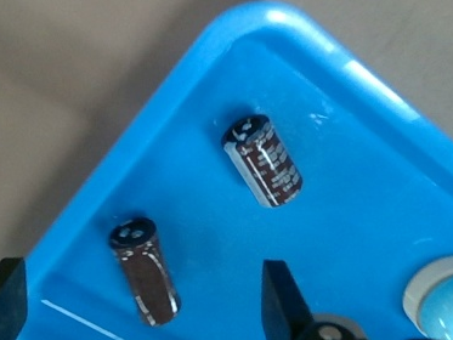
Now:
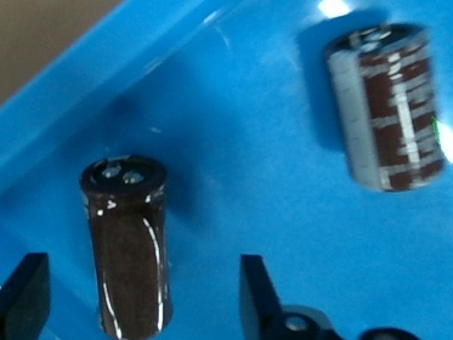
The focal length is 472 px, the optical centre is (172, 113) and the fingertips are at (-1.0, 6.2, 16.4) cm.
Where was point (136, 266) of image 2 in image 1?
[153, 282]
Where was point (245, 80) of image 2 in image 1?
[185, 162]
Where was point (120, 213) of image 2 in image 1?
[136, 256]
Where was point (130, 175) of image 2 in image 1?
[135, 232]
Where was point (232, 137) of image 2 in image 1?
[187, 194]
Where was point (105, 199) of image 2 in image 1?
[125, 251]
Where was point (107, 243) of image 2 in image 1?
[133, 274]
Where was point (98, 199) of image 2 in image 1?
[122, 252]
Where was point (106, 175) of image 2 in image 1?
[122, 236]
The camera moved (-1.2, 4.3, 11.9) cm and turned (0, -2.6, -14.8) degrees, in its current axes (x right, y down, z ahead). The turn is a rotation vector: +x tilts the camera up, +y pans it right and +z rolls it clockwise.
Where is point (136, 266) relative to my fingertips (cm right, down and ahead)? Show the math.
Match in image 1: (153, 282)
Lens distortion: small
Without the rotation = (153, 282) rotated by (0, 2.6, 14.8) degrees = (132, 274)
Shift in y = 274 - 266 = 8 px, too small to triangulate
Estimated depth ≈ 15.7 cm
Right of the camera = (x - centre x) * depth / focal length = (136 - 172) * 15.7 / 472 = -1.2 cm
Down from the camera = (y - centre y) * depth / focal length = (266 - 113) * 15.7 / 472 = 5.1 cm
Offset = (right, down, depth) - fingertips = (-1.2, 5.1, 15.7) - (-1.0, 6.2, 16.4) = (-0.2, -1.1, -0.7) cm
Between the fingers? maybe
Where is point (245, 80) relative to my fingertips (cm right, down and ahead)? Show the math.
Match in image 1: (185, 162)
Lens distortion: small
Without the rotation = (185, 162) rotated by (0, 2.6, 14.8) degrees = (193, 167)
Shift in y = 167 - 80 = 87 px
Pixels from centre = 167 - 113 = 54 px
Depth = (focal length * move down - pixels from centre * move ahead) / shift = (472 * 4.3 - 54 * 11.9) / 87 = (2029.6 - 642.6) / 87 = 1387 / 87 = 15.9 cm
Right of the camera = (x - centre x) * depth / focal length = (245 - 172) * 15.9 / 472 = 2.5 cm
Down from the camera = (y - centre y) * depth / focal length = (80 - 113) * 15.9 / 472 = -1.1 cm
Offset = (right, down, depth) - fingertips = (2.5, -1.1, 15.9) - (-1.0, 6.2, 16.4) = (3.5, -7.3, -0.5) cm
Between the fingers? no
